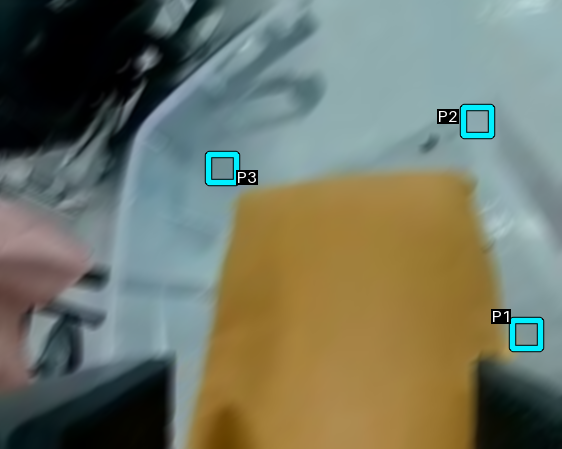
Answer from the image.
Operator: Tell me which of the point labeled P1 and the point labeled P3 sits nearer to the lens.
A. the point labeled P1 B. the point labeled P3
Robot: A
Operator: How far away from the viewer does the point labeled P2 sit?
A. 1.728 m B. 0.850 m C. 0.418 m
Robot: C
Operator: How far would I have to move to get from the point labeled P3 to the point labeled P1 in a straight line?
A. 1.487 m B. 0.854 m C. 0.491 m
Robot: C
